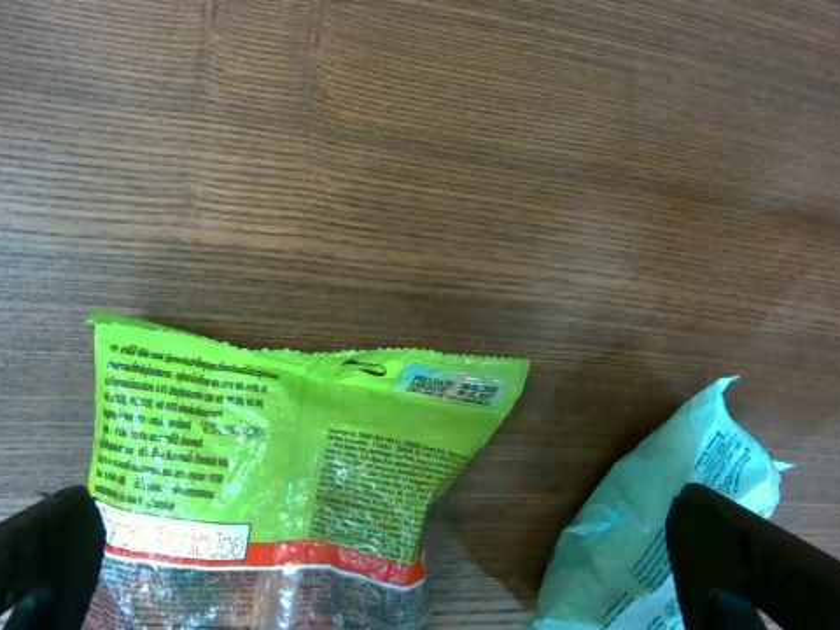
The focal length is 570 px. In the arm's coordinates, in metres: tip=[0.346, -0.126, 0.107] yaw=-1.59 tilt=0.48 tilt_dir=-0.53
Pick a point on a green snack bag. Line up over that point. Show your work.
Green snack bag: pixel (279, 455)
Spot straight below the gripper: (315, 409)
Offset right in the image ≈ -0.012 m
Offset up in the image ≈ -0.014 m
Image right, in the arm's axes = (cos(yaw), sin(yaw)) = (cos(-1.59), sin(-1.59)) = (-0.019, -1.000)
Image up, in the arm's axes = (-sin(yaw), cos(yaw)) = (1.000, -0.019)
Move = offset right × image right + offset up × image up = -0.012 × (-0.019, -1.000) + (-0.014) × (1.000, -0.019) = (-0.014, 0.012) m
Target = tip + move = (0.346, -0.126) + (-0.014, 0.012) = (0.332, -0.114) m
Distance to move = √((-0.014)² + 0.012²) = 0.018 m
Already lined up (within 0.02 m)? 0.018 < 0.02, so yes
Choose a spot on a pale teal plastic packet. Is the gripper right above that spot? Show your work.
Pale teal plastic packet: pixel (606, 585)
Spot straight below the gripper: (315, 409)
Offset right in the image ≈ 0.109 m
Offset up in the image ≈ -0.073 m
Image right, in the arm's axes = (cos(yaw), sin(yaw)) = (cos(-1.59), sin(-1.59)) = (-0.019, -1.000)
Image up, in the arm's axes = (-sin(yaw), cos(yaw)) = (1.000, -0.019)
Move = offset right × image right + offset up × image up = 0.109 × (-0.019, -1.000) + (-0.073) × (1.000, -0.019) = (-0.075, -0.108) m
Target = tip + move = (0.346, -0.126) + (-0.075, -0.108) = (0.271, -0.234) m
Distance to move = √((-0.075)² + (-0.108)²) = 0.131 m
Lined up (within 0.02 m)? 0.131 ≥ 0.02, so no
